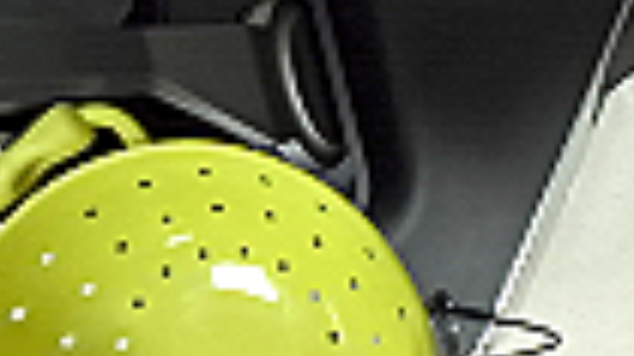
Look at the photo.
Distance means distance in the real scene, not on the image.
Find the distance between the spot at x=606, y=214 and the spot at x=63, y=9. They're about 62.7cm apart.
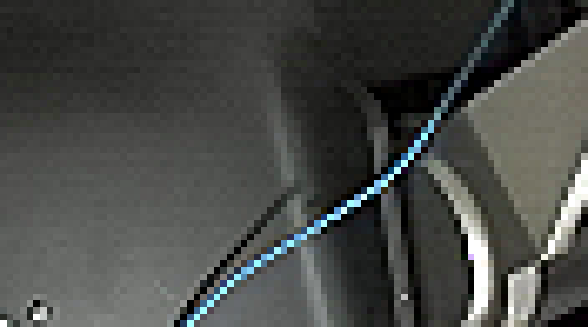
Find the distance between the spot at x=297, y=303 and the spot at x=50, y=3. They're about 20.0cm apart.
